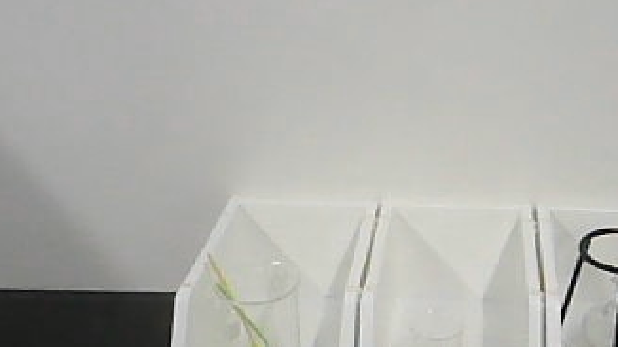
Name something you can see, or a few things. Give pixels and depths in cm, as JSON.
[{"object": "small clear glass beaker", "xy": [436, 332], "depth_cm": 92.7}]
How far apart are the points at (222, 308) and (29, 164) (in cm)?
29.2
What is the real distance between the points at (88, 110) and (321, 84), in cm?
24.1
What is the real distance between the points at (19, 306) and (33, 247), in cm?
6.4
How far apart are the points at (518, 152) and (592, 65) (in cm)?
11.3
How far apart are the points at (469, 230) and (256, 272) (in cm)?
22.5
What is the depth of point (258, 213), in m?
0.958
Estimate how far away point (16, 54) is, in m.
0.920
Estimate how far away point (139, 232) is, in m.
0.985
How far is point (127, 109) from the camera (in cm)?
93.1
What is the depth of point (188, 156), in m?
0.944
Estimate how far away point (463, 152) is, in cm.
93.8
